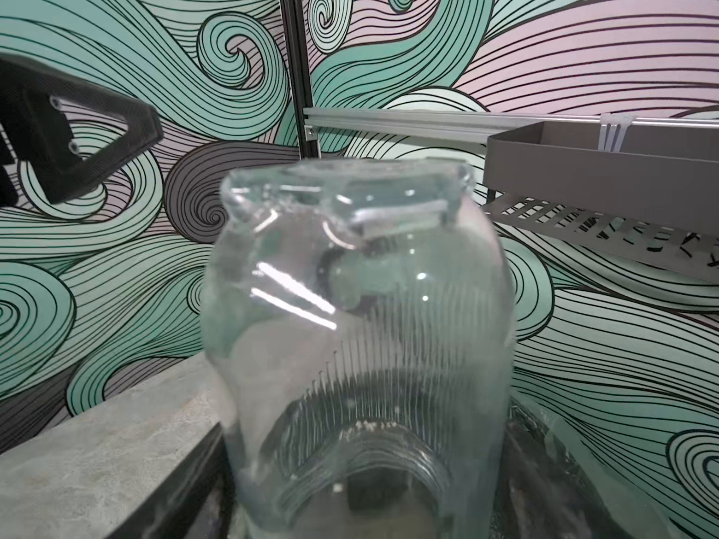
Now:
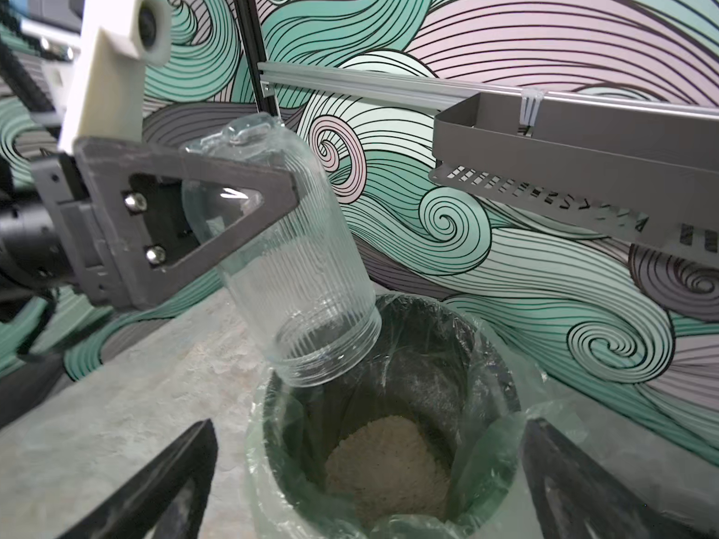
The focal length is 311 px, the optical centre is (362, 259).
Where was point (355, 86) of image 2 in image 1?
[399, 124]
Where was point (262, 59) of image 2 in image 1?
[309, 104]
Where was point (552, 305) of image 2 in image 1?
[644, 399]
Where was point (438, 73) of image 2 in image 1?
[492, 107]
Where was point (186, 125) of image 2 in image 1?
[228, 162]
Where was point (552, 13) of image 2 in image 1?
[642, 27]
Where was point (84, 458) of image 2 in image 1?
[45, 517]
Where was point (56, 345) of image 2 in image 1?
[61, 373]
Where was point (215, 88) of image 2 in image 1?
[261, 130]
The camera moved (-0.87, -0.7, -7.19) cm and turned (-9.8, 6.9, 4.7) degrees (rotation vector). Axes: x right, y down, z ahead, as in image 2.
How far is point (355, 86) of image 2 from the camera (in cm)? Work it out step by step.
Same point in image 1: (399, 124)
Lens distortion: small, but non-square pixels can throw off triangulation
Estimated depth ≈ 51.2 cm
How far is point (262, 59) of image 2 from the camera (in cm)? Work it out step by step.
Same point in image 1: (309, 104)
Lens distortion: small, but non-square pixels can throw off triangulation
Estimated depth ≈ 65.3 cm
